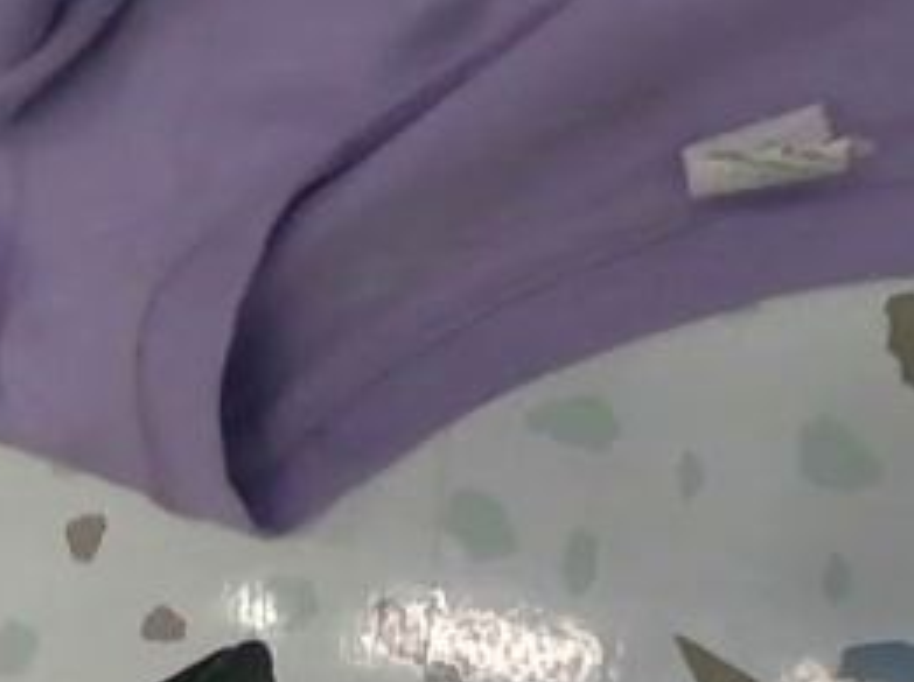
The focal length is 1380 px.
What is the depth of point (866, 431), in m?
0.235
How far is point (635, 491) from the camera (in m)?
0.247
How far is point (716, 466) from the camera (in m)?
0.243
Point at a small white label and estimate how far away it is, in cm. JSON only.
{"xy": [772, 159], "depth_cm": 23.3}
